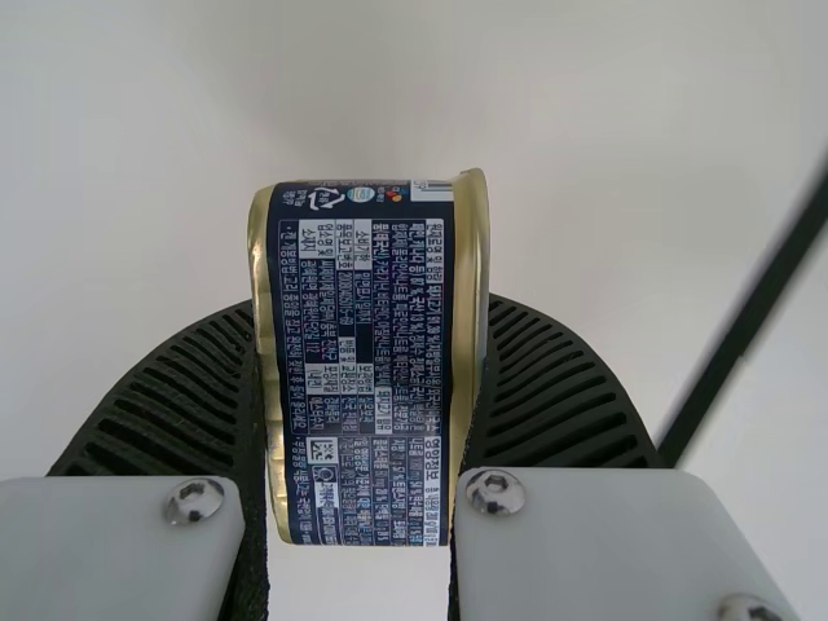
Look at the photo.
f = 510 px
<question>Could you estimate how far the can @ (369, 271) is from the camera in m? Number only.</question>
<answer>0.098</answer>
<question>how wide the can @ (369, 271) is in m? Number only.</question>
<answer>0.045</answer>
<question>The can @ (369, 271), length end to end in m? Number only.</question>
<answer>0.079</answer>
